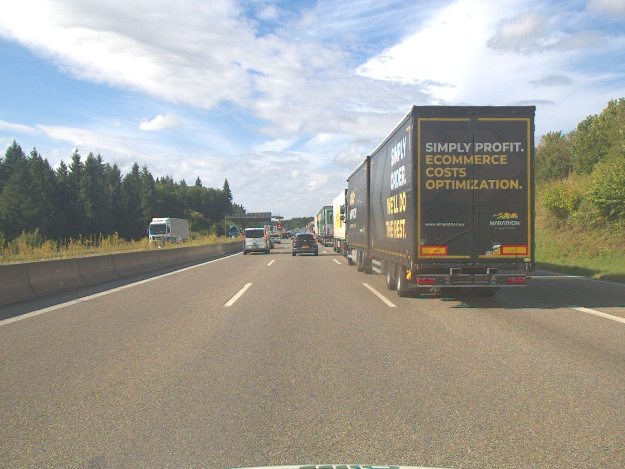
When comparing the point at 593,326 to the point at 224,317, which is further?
the point at 224,317

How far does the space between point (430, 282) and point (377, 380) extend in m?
6.83

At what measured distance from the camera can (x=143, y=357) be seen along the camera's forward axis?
7.89 metres

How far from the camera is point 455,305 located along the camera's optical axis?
43.3 ft

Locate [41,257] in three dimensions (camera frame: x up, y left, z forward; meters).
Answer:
(-0.63, 7.66, 17.87)

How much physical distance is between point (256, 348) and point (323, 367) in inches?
63.1

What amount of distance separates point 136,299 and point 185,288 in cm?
300

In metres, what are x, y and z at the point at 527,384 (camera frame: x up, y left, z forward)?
(-1.49, -2.24, 6.57)

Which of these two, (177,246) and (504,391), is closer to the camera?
(504,391)

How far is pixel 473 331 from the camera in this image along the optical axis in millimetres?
10062

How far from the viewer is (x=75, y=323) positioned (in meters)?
11.0

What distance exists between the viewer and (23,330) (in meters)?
10.1

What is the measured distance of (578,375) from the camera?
6.94 metres

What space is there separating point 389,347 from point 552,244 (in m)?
30.4

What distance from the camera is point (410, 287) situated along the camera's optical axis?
14958 millimetres

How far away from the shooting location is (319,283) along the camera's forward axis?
19.2 m

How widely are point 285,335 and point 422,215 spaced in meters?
4.65

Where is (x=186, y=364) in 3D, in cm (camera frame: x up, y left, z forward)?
(-147, 149, 753)

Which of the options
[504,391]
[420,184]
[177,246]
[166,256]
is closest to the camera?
[504,391]

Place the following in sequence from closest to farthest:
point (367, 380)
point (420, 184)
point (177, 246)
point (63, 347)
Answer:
point (367, 380), point (63, 347), point (420, 184), point (177, 246)

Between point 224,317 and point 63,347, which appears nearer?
point 63,347

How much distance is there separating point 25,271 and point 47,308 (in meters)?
2.31

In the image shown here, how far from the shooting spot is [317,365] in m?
7.45
